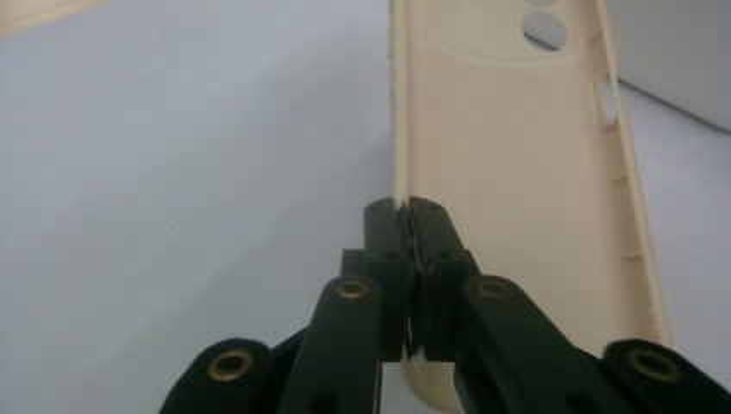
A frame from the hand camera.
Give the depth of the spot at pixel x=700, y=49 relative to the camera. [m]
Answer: 0.201 m
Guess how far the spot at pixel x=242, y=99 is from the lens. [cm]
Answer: 20.5 cm
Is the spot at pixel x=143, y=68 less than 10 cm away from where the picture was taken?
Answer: Nope
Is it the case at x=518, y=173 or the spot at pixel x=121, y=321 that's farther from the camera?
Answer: The spot at pixel x=121, y=321
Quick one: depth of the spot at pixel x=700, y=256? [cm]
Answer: 17.9 cm
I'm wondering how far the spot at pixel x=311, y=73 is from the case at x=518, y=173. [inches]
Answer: 5.9 in
